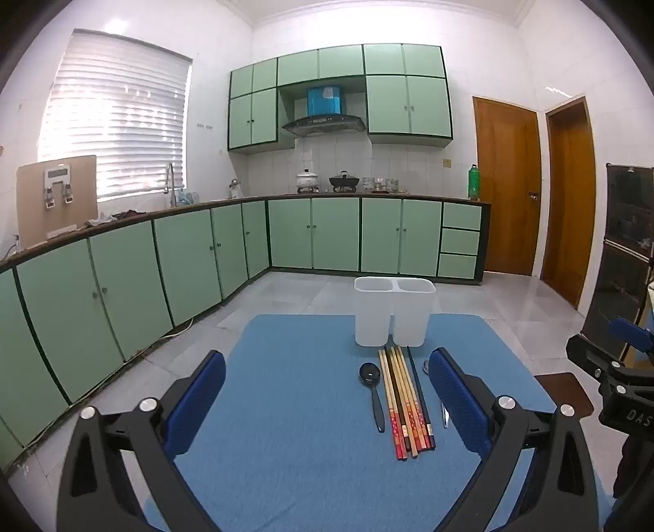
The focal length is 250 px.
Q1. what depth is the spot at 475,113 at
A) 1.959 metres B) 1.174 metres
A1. A)

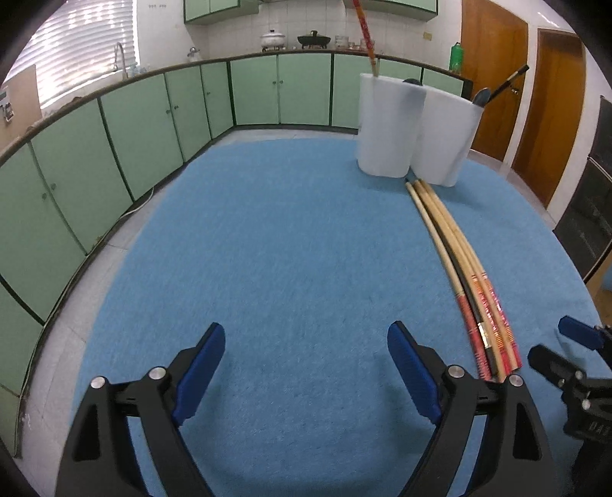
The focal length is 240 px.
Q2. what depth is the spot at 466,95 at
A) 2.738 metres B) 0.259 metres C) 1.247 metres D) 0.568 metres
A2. C)

